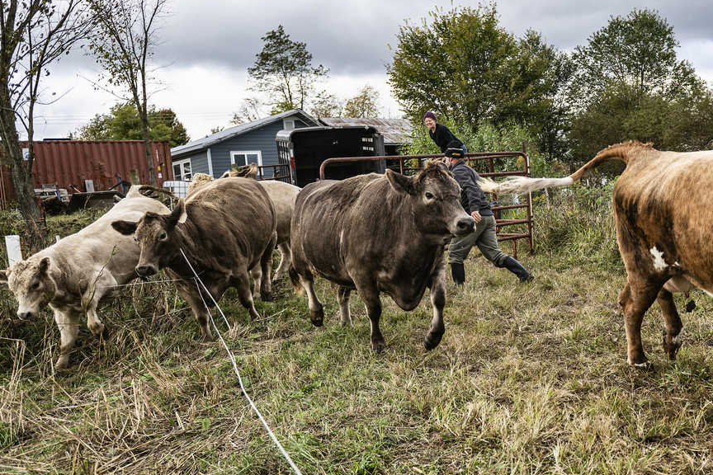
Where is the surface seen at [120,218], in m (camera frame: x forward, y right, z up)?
(6.29, -2.86, 0.23)

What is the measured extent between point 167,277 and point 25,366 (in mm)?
1690

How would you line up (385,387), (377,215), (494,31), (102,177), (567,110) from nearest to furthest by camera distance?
1. (385,387)
2. (377,215)
3. (102,177)
4. (494,31)
5. (567,110)

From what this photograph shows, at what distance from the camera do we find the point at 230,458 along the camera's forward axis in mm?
2859

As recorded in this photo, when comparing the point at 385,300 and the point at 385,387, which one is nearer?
the point at 385,387

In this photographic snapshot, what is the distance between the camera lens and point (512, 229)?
31.7 feet

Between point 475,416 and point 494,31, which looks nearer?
point 475,416

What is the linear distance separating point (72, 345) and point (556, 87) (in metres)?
45.1

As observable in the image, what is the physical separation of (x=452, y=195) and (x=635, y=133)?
33964mm

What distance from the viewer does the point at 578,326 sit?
4470 millimetres

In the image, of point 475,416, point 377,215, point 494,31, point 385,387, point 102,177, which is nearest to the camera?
point 475,416

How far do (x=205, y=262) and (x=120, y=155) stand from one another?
61.6 ft

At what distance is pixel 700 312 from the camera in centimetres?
463

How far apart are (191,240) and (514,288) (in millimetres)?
3749

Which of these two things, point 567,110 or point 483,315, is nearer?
point 483,315

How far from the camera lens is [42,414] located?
401 cm

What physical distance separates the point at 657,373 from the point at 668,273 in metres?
0.76

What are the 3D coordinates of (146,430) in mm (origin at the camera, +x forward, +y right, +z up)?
(3370, -1371, -1263)

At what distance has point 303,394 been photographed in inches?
147

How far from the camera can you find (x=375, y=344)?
14.9ft

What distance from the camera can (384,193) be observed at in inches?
181

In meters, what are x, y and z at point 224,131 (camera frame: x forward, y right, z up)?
(31.39, -7.98, 6.43)

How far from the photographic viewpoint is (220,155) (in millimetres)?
28002
